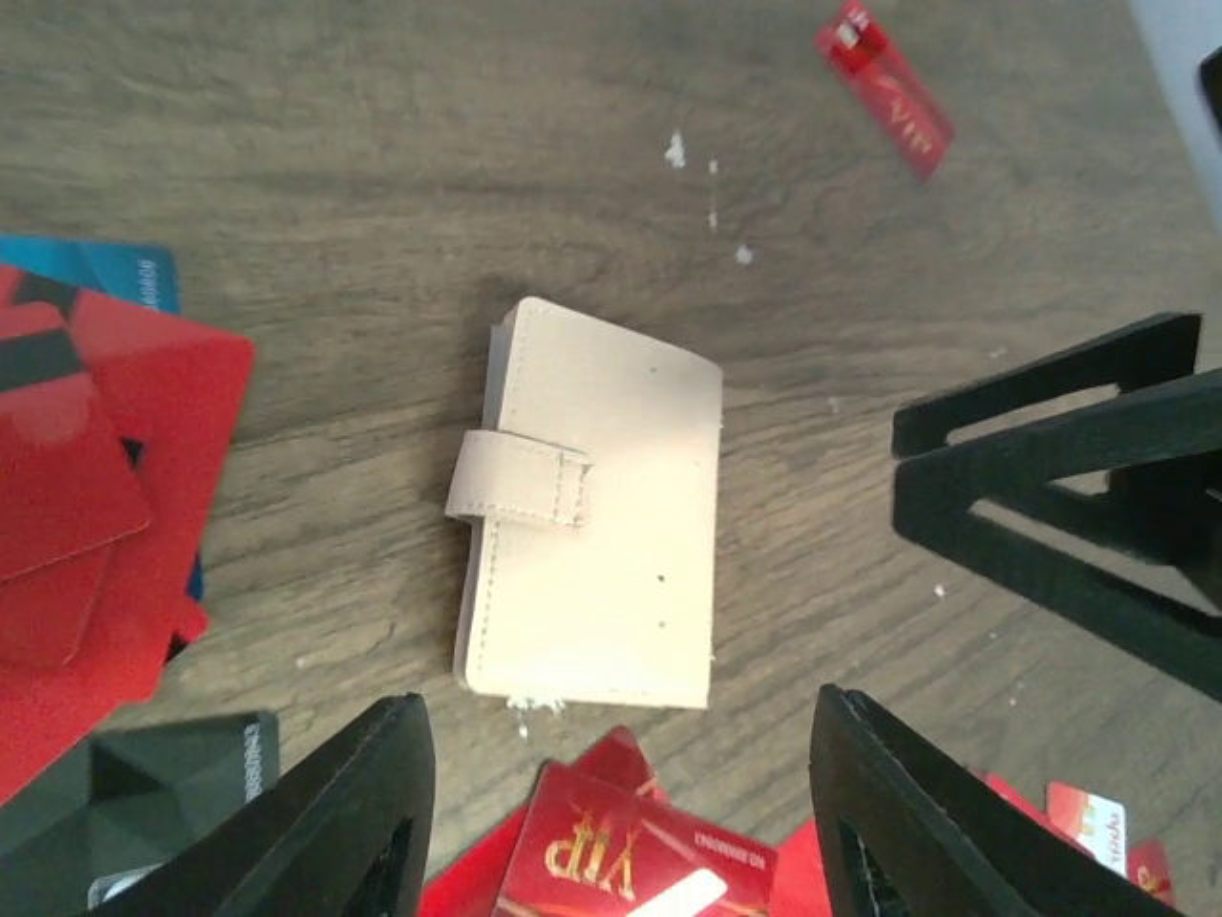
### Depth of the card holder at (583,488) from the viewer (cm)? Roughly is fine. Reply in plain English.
In camera coordinates, the card holder at (583,488) has a depth of 20 cm.

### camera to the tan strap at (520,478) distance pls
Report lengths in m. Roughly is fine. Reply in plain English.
Measured from the camera, the tan strap at (520,478) is 0.19 m away.

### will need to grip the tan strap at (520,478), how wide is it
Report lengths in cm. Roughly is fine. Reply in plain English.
Measured across, the tan strap at (520,478) comes to 2 cm.

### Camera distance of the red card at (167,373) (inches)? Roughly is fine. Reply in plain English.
From where the picture was taken, the red card at (167,373) is about 7 in away.

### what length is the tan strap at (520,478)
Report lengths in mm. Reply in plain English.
A ruler laid along the tan strap at (520,478) would read about 33 mm.

